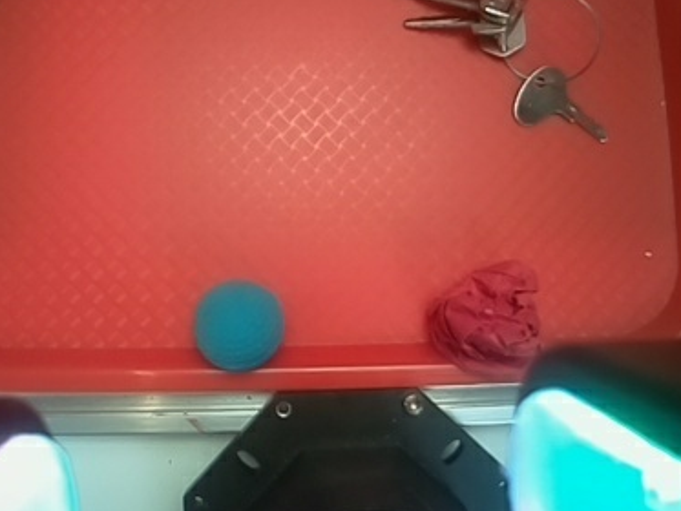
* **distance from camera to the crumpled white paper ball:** No crumpled white paper ball in this image
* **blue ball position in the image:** (240, 327)
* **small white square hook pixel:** Small white square hook not visible
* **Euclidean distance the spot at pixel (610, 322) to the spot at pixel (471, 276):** 3 inches
